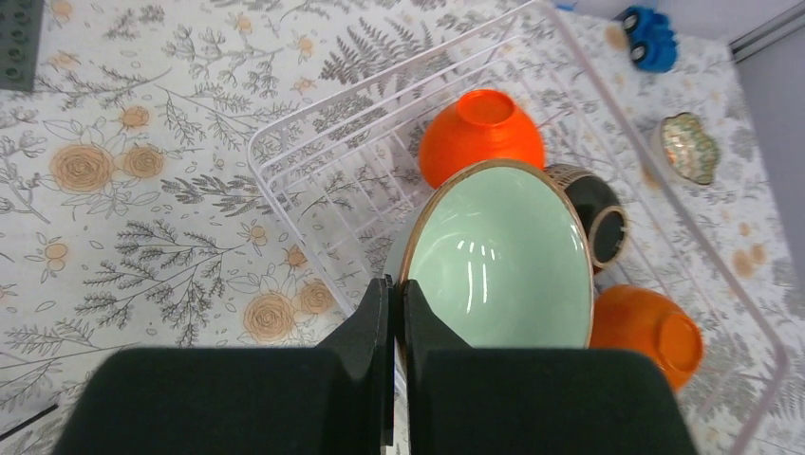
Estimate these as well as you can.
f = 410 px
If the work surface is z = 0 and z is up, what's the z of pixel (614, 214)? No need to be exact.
11 cm
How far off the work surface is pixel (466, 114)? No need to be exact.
10 cm
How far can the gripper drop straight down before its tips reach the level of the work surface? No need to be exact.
21 cm
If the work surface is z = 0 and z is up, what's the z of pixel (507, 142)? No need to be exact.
11 cm
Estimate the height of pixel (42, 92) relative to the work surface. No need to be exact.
0 cm
